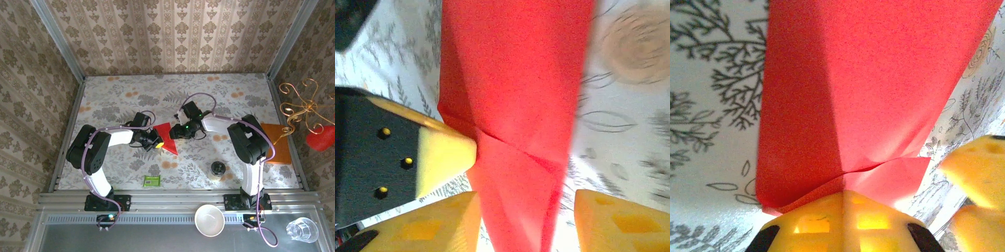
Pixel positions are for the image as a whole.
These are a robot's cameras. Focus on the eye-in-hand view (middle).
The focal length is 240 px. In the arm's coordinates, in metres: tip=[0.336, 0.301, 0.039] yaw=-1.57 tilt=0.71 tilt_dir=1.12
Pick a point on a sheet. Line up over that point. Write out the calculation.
Sheet: at (517, 53)
Where the gripper would land: (561, 178)
Gap right in the picture ≈ -0.023 m
Gap up in the picture ≈ 0.058 m
Picture right, in the arm's axes = (cos(yaw), sin(yaw)) = (cos(-1.57), sin(-1.57)) = (0.001, -1.000)
Picture up, in the arm's axes = (-sin(yaw), cos(yaw)) = (1.000, 0.001)
Move = gap right · picture right + gap up · picture up = -0.023 · (0.001, -1.000) + 0.058 · (1.000, 0.001) = (0.058, 0.023) m
Target = tip + move = (0.336, 0.301) + (0.058, 0.023) = (0.394, 0.324) m
Length of the move = √(0.058² + 0.023²) = 0.062 m
Lined up to begin with (within 0.02 m)? 0.062 ≥ 0.02, so no
